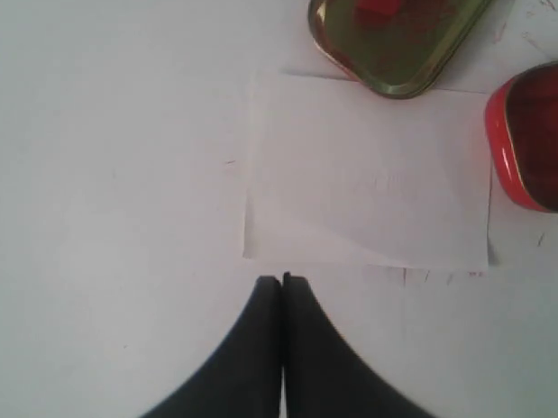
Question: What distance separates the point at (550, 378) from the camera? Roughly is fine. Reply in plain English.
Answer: Measured from the camera, the point at (550, 378) is 26 centimeters away.

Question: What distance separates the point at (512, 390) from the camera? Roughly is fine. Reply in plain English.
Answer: Measured from the camera, the point at (512, 390) is 26 centimeters away.

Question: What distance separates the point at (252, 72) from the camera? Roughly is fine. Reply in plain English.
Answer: Measured from the camera, the point at (252, 72) is 25 centimeters away.

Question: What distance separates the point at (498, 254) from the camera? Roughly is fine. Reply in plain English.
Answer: Measured from the camera, the point at (498, 254) is 26 centimeters away.

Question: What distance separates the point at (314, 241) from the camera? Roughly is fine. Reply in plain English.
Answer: Measured from the camera, the point at (314, 241) is 25 centimeters away.

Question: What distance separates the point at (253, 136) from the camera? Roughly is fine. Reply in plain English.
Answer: Measured from the camera, the point at (253, 136) is 25 centimeters away.

